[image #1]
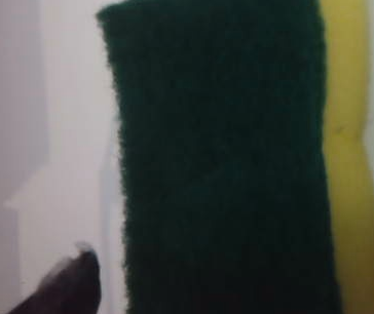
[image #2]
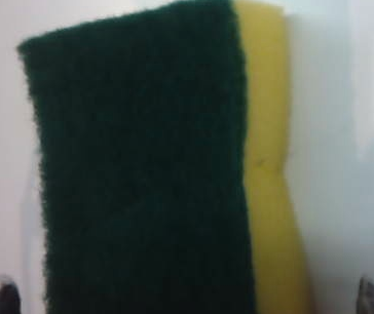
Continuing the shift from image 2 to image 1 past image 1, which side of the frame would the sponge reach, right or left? right
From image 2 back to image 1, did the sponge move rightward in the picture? yes
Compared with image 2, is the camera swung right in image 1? no
